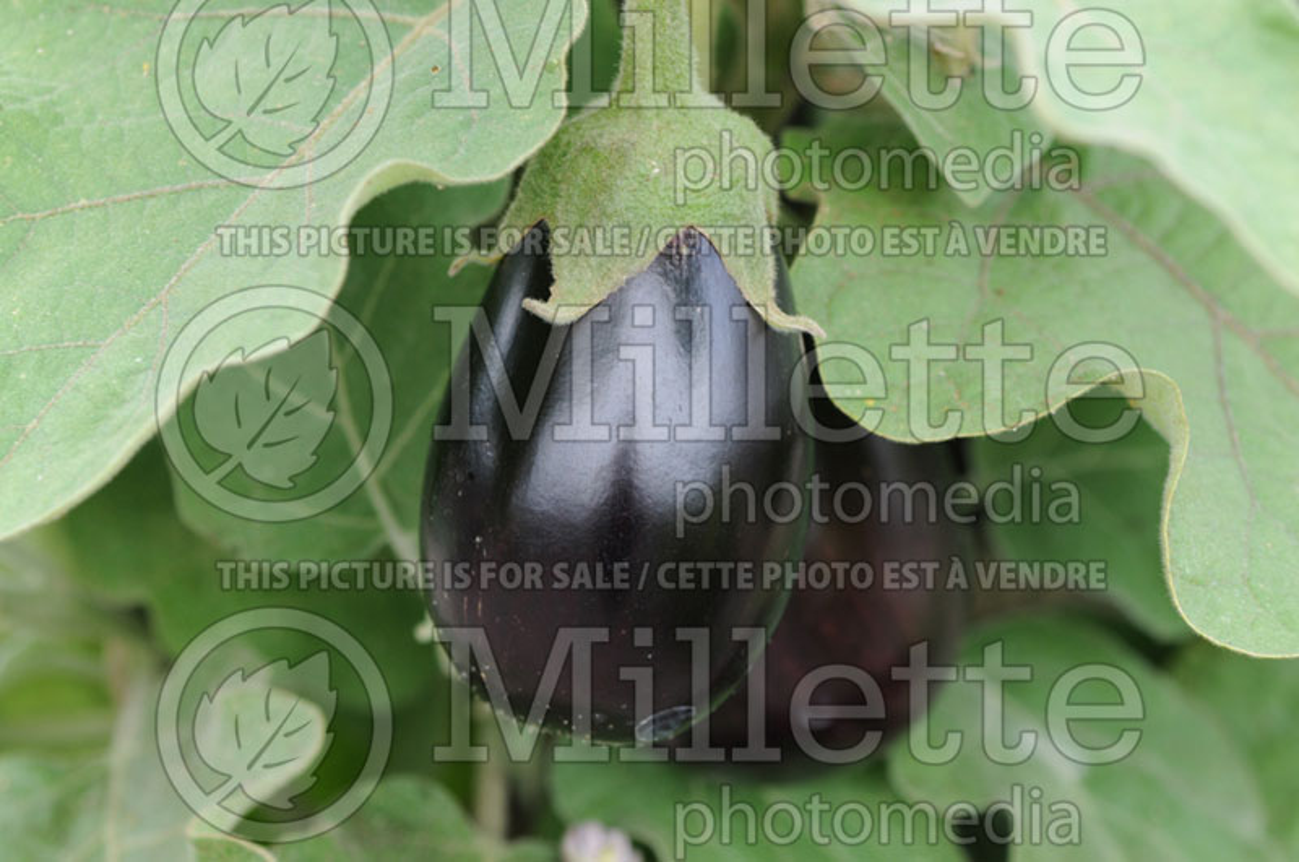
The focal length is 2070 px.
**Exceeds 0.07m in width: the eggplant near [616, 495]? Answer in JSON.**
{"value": true}

